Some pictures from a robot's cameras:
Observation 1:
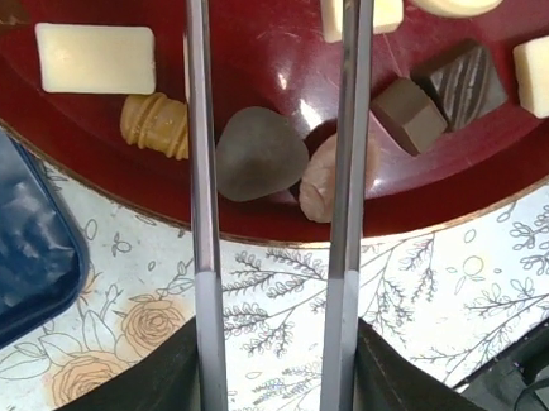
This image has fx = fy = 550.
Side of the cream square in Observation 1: left.
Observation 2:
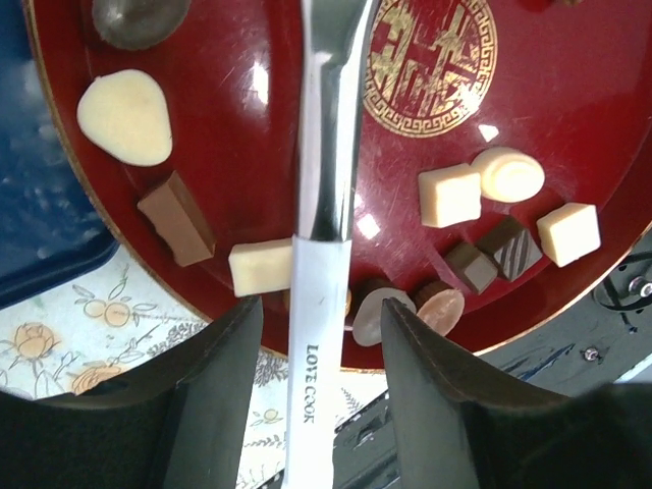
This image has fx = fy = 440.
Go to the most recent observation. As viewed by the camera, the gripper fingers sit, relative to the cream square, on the left.
